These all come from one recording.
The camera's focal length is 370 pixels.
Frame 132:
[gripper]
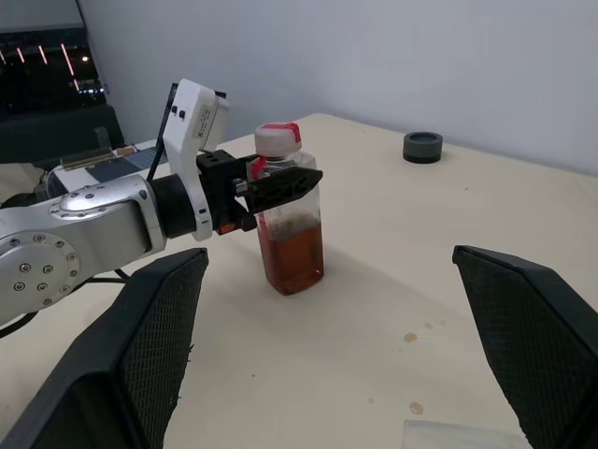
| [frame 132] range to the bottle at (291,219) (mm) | 315 |
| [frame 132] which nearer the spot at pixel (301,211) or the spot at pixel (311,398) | spot at pixel (311,398) |
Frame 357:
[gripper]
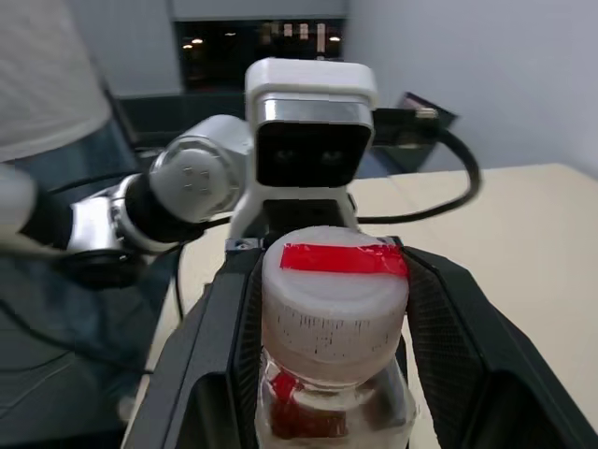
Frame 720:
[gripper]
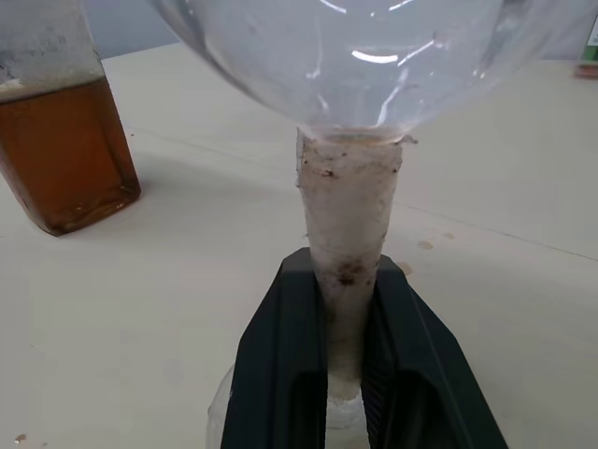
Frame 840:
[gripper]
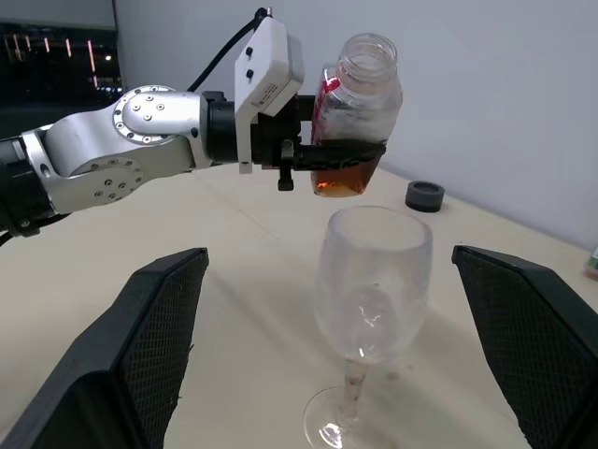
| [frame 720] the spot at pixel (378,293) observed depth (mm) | 72 |
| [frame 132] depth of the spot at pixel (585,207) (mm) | 456 |
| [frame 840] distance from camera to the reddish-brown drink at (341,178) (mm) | 306 |
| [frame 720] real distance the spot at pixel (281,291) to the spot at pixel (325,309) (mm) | 9 |
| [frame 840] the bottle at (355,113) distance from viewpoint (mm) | 251 |
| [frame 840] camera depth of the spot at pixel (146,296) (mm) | 71 |
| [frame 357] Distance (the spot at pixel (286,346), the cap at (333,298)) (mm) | 17 |
